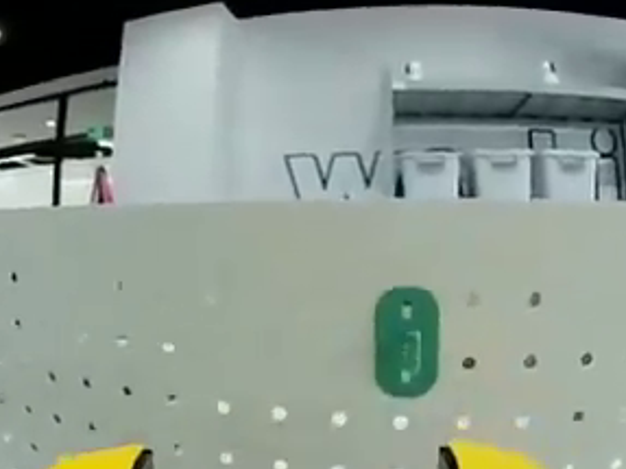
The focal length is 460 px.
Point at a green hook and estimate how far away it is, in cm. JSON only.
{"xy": [408, 341], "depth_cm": 17.4}
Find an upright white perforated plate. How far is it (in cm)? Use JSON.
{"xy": [243, 417], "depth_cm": 19.1}
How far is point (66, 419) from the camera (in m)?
0.22
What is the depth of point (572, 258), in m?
0.16
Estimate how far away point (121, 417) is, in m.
0.21
